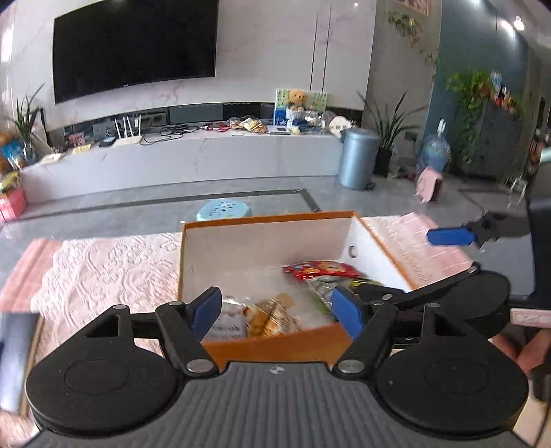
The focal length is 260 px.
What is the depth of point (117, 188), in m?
1.515
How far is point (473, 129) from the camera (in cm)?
191.7
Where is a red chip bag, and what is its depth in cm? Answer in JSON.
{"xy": [309, 270], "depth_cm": 41.7}
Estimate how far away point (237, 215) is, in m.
1.089
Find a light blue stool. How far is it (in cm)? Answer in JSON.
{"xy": [219, 209], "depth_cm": 112.0}
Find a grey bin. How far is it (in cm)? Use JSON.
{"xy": [360, 148], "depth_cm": 156.0}
